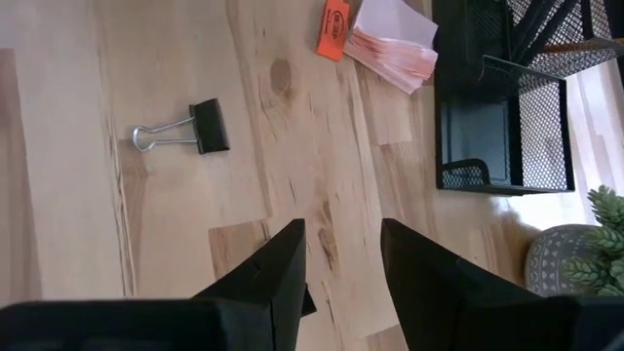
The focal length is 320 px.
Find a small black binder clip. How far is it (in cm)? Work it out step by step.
Location: (207, 117)
Opposite edges: (134, 143), (223, 123)
Size in the image = sqrt((223 - 134)^2 + (143 - 123)^2) = 91 px
Physical size ≈ 5.3 cm
Distance = focal length * physical size / size in the image = 320 * 5.3 / 91 = 18.6 cm
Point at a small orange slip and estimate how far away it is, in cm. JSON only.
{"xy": [334, 27], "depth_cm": 24.6}
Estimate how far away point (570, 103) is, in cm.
36.6
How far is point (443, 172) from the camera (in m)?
0.27
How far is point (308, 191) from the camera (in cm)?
22.6
